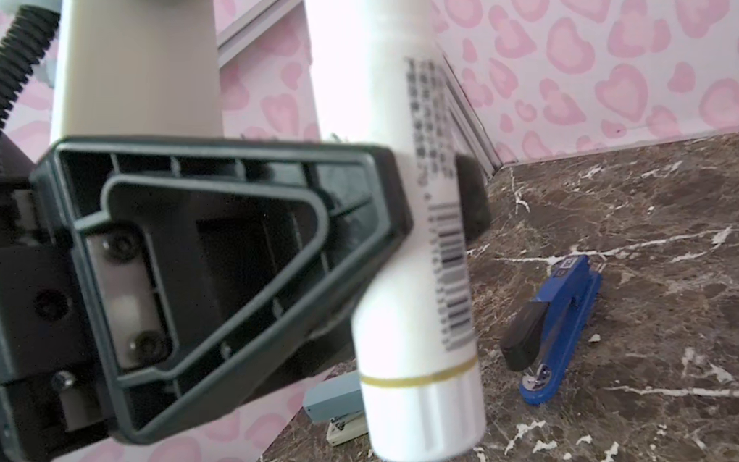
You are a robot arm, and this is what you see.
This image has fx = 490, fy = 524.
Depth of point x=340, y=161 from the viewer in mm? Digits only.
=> 84
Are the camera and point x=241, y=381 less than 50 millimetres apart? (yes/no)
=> No
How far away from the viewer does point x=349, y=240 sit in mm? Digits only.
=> 86
